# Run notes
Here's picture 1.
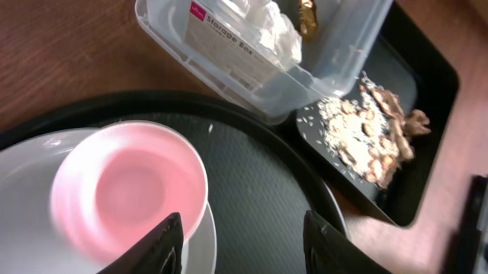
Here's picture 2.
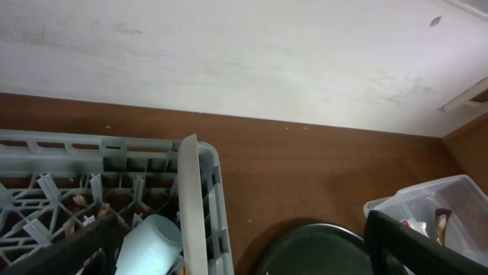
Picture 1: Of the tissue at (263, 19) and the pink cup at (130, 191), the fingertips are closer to the pink cup.
